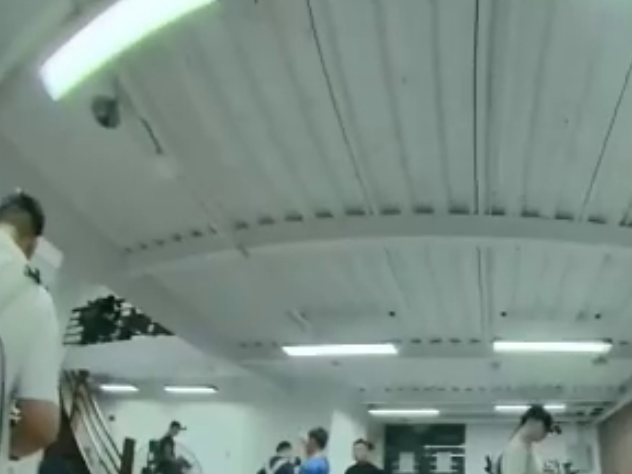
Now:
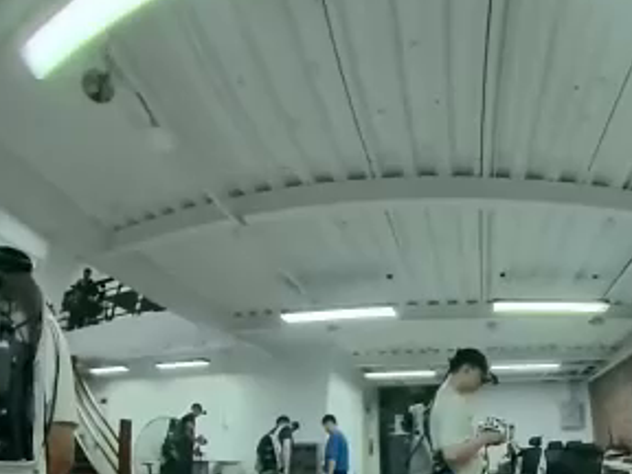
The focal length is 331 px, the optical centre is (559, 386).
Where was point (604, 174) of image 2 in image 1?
[600, 210]
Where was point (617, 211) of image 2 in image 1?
[616, 248]
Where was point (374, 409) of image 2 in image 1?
[378, 446]
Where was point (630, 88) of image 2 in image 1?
[621, 121]
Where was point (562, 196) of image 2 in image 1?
[559, 233]
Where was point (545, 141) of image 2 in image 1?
[538, 177]
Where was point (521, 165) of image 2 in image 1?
[516, 202]
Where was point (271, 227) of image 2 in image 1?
[274, 260]
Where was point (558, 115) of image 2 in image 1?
[550, 151]
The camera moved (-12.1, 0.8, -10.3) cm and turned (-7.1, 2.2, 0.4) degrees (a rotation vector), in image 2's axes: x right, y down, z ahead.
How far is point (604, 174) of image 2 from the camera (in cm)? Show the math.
Match in image 1: (600, 210)
Lens distortion: too large to triangulate
Depth by eye ≈ 214.2 cm
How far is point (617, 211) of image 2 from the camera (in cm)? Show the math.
Match in image 1: (616, 248)
Lens distortion: too large to triangulate
Depth by eye ≈ 224.0 cm
